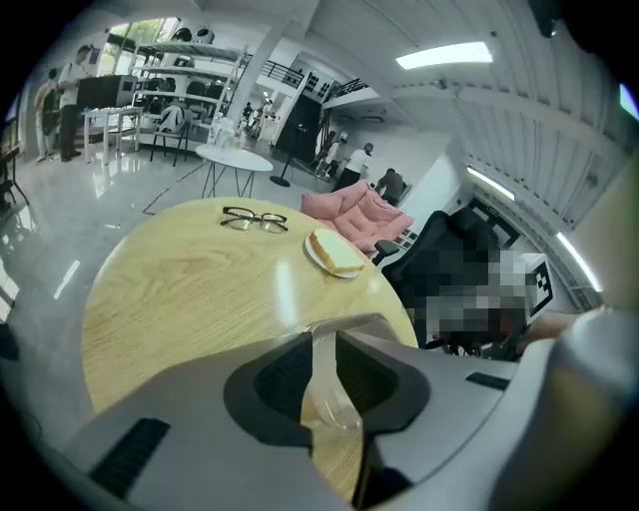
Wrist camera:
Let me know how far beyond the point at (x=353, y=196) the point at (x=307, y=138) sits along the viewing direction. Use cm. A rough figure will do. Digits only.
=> 285
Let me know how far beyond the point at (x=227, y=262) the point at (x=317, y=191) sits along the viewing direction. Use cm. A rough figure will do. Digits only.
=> 312
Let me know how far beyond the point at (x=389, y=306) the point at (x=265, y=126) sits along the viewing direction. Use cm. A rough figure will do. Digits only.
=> 329
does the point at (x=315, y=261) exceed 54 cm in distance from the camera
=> Nope.
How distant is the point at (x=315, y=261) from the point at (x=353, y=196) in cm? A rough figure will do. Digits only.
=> 116
